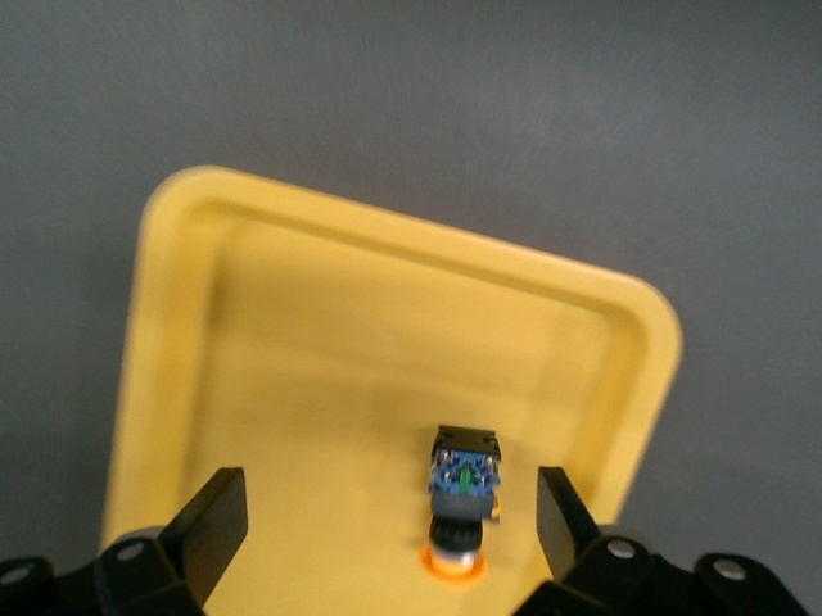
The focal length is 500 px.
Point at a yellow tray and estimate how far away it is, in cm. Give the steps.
Location: (312, 330)
Opposite edges: (125, 367), (624, 496)
Span in the image = sqrt((624 - 125)^2 + (496 - 367)^2) = 515 px
Physical span: about 26.6 cm
Distance from the camera = focal length * physical span / span in the image = 500 * 26.6 / 515 = 25.8 cm
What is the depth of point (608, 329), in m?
0.260
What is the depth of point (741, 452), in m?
0.271
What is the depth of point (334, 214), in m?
0.234
